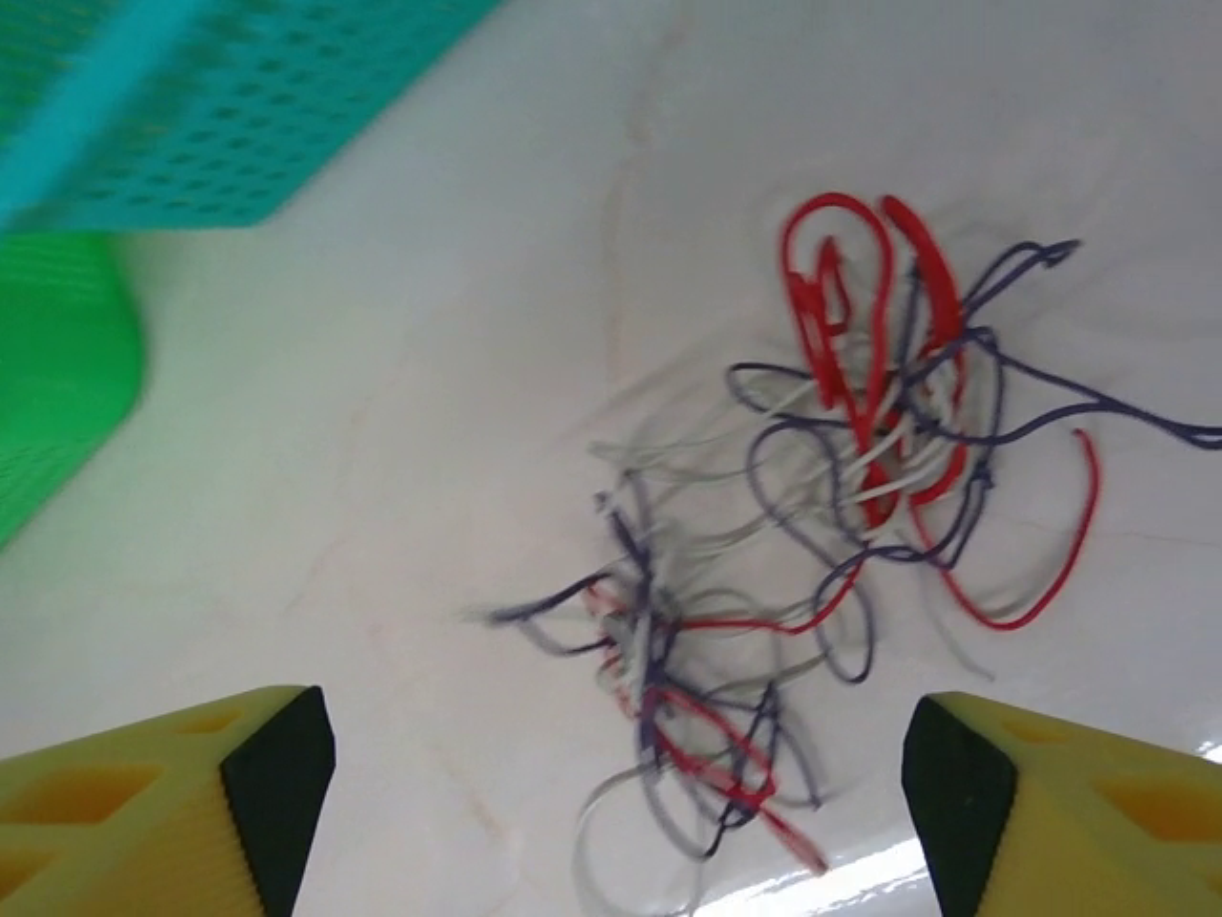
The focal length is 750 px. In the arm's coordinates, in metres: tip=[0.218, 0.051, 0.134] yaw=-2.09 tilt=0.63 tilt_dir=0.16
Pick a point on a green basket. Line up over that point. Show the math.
Green basket: at (69, 333)
Spot straight below the gripper: (802, 587)
Error right in the picture ≈ -0.267 m
Error up in the picture ≈ 0.081 m
Picture right, in the arm's axes = (cos(yaw), sin(yaw)) = (cos(-2.09), sin(-2.09)) = (-0.496, -0.868)
Picture up, in the arm's axes = (-sin(yaw), cos(yaw)) = (0.868, -0.496)
Move = error right × picture right + error up × picture up = -0.267 × (-0.496, -0.868) + 0.081 × (0.868, -0.496) = (0.203, 0.192) m
Target = tip + move = (0.218, 0.051) + (0.203, 0.192) = (0.421, 0.243) m
Distance to move = √(0.203² + 0.192²) = 0.279 m
Already lined up (within 0.02 m)? 0.279 ≥ 0.02, so no
